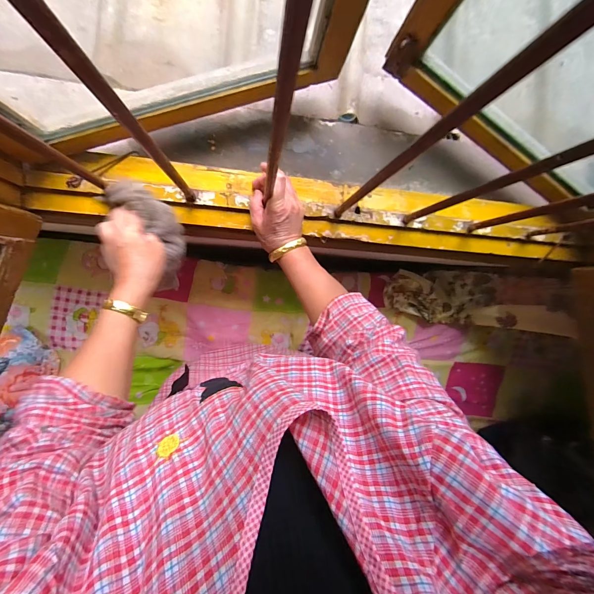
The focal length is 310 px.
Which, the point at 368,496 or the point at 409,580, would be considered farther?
the point at 368,496

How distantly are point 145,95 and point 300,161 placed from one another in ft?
0.815

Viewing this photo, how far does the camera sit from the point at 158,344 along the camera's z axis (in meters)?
0.750

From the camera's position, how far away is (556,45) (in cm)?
13.6

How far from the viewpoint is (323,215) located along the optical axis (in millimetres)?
501

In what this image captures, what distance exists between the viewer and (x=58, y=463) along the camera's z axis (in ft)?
0.742

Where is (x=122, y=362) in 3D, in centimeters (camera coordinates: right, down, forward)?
(-19.8, 7.4, 34.5)

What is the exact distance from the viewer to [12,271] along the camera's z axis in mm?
426

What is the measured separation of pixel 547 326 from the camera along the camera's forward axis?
661 millimetres

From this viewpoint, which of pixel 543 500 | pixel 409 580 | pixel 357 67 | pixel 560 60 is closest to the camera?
pixel 409 580

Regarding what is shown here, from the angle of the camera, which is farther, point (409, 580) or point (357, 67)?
point (357, 67)

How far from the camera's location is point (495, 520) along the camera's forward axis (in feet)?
0.513

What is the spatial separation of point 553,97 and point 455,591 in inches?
32.70

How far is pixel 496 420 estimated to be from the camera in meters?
0.857

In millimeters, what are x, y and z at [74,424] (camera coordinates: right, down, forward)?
(-206, 118, 282)

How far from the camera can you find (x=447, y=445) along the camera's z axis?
17.9 centimetres

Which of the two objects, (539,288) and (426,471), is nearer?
(426,471)

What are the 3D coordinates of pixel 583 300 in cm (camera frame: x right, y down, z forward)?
(52.3, 0.7, 55.6)

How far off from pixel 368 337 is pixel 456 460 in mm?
187

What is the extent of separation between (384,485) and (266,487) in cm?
8.1

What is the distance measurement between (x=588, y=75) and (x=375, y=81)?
0.473m

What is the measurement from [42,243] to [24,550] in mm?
706

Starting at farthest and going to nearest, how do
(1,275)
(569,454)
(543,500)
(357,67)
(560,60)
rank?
1. (569,454)
2. (560,60)
3. (357,67)
4. (1,275)
5. (543,500)
